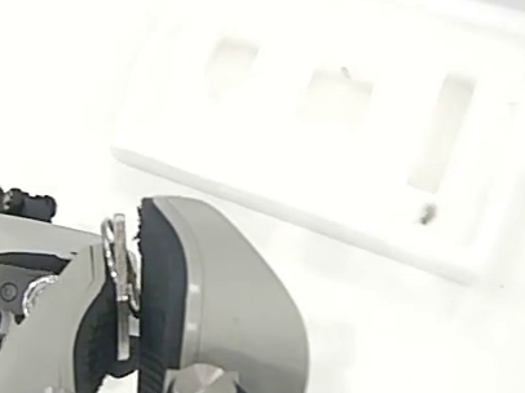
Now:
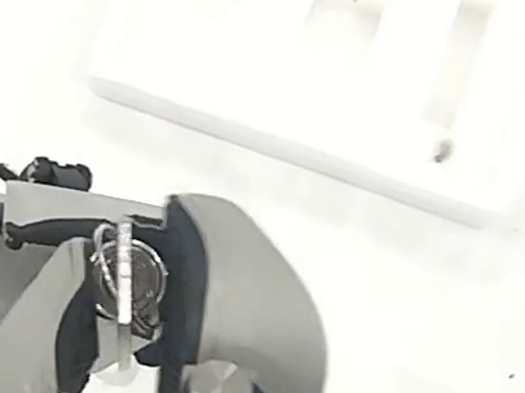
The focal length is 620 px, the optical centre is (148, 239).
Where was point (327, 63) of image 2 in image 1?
[323, 133]
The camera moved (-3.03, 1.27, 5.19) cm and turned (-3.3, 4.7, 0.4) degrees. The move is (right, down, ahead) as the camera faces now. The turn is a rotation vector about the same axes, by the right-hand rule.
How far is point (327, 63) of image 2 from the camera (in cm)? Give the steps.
Match in image 1: (323, 133)
Lens distortion: small
Corrected for the turn = (323, 133) rotated by (3.3, -4.7, -0.4) degrees = (270, 97)
Shift in x = 270 − 327 = -57 px
Pixels from centre = 270 − 148 = 122 px
Depth = (focal length × move right − pixels from centre × move ahead) / shift = (620 × (-3.03) − 122 × 5.19) / (-57) = (-1878.6 − 633.18) / (-57) = -2511.78 / (-57) = 44.1 cm
